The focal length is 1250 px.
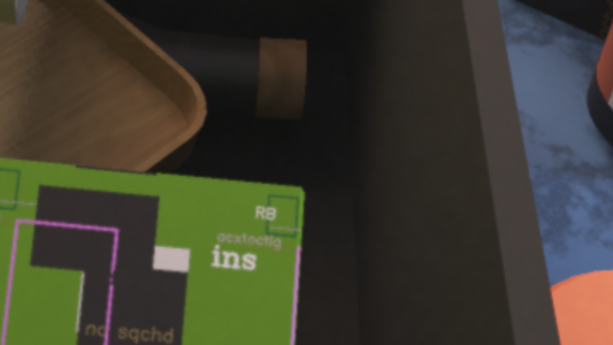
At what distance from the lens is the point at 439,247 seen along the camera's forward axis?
303 mm

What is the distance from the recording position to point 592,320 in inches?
13.09

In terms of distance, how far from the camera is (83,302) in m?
0.218

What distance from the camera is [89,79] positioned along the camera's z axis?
421 mm

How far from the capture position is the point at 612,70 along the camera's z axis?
491 millimetres

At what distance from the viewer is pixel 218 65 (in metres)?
0.453

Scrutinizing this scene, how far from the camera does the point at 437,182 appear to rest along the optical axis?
1.017ft
